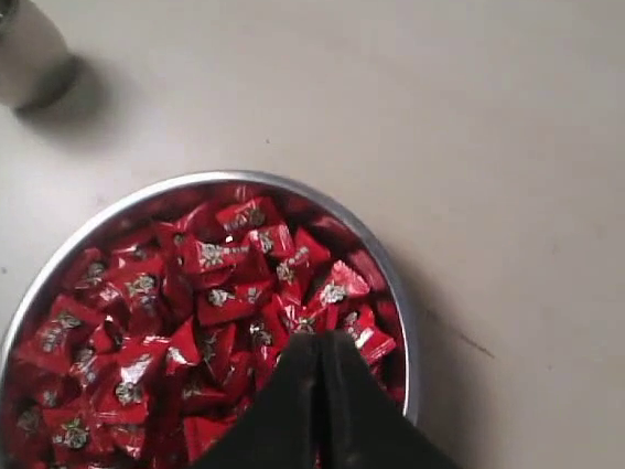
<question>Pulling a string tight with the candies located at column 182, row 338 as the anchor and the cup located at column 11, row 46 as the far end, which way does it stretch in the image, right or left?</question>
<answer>Left</answer>
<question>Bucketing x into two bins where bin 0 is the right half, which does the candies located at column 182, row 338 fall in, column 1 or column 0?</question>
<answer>Column 1</answer>
